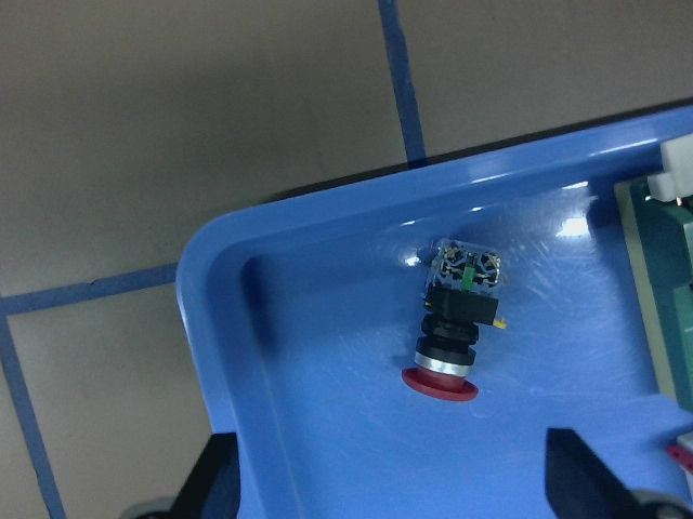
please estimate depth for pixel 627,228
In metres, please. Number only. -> 0.253
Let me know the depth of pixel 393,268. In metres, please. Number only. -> 0.257
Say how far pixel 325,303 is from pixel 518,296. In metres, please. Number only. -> 0.100
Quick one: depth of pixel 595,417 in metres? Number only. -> 0.265
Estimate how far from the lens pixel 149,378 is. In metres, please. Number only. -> 0.265
